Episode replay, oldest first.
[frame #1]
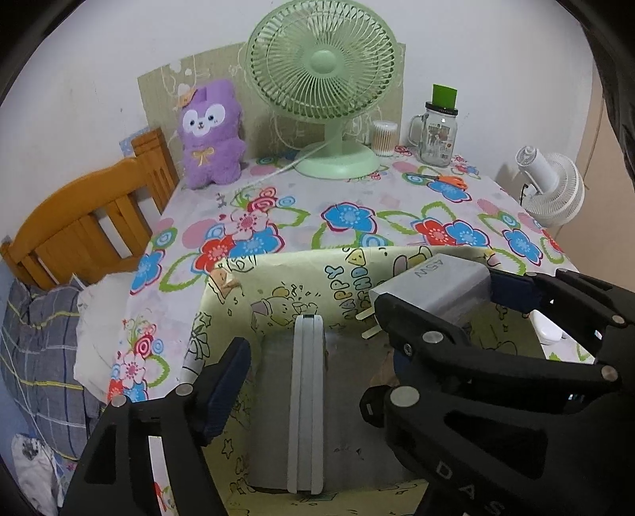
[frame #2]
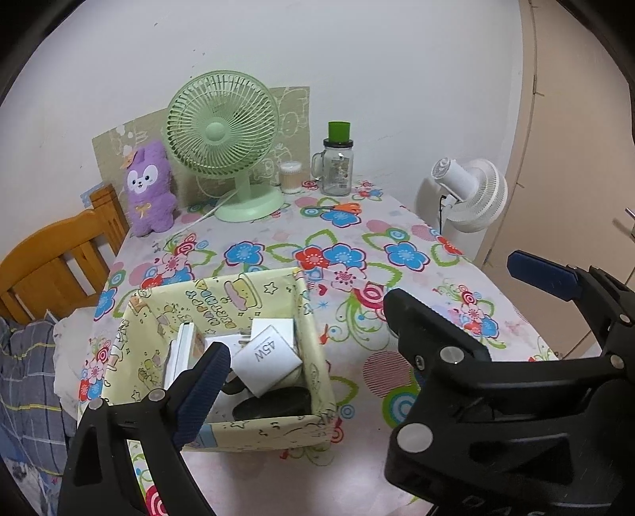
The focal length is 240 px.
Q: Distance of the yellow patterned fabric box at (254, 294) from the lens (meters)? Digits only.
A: 0.247
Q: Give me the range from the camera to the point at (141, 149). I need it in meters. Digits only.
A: 0.419
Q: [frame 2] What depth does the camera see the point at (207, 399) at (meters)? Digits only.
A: 0.084
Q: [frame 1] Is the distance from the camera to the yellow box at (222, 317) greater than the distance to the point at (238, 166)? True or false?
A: False
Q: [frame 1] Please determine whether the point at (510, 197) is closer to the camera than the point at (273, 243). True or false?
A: False
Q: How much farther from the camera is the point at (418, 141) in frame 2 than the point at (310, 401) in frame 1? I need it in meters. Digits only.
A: 0.579
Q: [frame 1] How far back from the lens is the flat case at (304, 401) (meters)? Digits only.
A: 0.133
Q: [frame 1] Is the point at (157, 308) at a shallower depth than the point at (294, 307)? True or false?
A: False
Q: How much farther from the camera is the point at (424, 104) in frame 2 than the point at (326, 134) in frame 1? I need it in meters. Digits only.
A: 0.208
